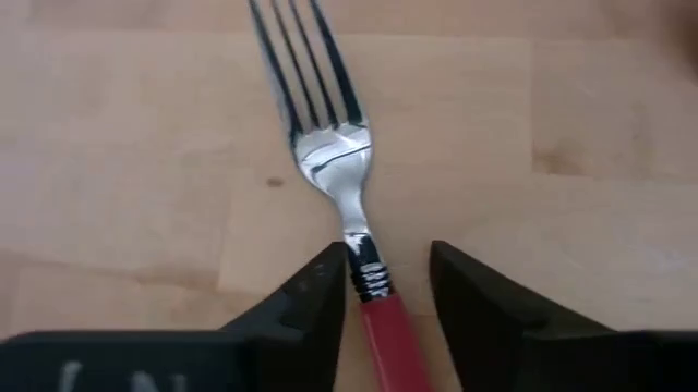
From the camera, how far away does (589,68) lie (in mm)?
109

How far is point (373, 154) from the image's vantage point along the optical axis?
112 mm

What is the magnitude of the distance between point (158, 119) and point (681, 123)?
165 millimetres

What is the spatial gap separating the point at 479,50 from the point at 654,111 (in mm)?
55

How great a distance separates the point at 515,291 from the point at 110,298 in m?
0.120

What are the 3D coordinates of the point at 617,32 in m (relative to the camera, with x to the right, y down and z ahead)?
(0.083, -0.053, 0.110)

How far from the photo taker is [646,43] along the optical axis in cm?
10.8

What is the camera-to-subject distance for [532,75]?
4.34 inches

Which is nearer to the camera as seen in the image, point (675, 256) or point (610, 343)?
point (610, 343)

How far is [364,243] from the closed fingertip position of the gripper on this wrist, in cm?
1.0

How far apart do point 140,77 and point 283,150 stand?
5.9cm

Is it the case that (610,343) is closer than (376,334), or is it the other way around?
(610,343)

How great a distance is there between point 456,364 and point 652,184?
0.079 m

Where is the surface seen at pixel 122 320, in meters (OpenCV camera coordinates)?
(-0.074, 0.039, 0.112)

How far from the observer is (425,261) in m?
0.106

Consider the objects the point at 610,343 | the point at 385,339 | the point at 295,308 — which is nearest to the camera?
the point at 610,343

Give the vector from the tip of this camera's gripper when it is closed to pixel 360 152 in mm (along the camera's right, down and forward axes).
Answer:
(-7, -34, 1)

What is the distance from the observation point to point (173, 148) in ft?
0.388

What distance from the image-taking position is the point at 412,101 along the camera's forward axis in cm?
11.3

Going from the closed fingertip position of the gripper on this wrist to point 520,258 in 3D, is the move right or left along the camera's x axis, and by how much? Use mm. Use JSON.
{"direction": "right", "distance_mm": 39}

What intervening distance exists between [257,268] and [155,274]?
0.034 metres

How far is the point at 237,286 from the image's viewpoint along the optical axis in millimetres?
110

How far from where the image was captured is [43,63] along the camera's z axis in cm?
12.7

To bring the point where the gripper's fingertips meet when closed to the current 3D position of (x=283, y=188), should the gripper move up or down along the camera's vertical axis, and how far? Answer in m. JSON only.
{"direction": "up", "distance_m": 0.023}

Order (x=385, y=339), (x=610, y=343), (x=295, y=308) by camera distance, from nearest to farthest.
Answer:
(x=610, y=343) < (x=295, y=308) < (x=385, y=339)

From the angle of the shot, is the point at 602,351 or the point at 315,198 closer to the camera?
the point at 602,351

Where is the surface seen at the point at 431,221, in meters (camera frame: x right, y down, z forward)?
(0.024, 0.007, 0.107)
